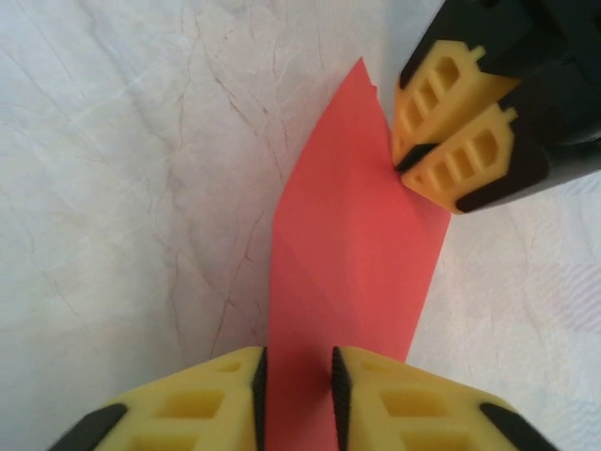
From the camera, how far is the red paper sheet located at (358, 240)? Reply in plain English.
Measured from the camera, the red paper sheet located at (358, 240) is 14.5 cm away.

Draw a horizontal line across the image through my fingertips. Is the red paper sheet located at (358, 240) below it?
No.

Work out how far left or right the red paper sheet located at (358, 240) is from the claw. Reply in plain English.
The lateral offset of the red paper sheet located at (358, 240) from the gripper fingertips is 2.3 cm right.

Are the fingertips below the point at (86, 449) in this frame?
No.

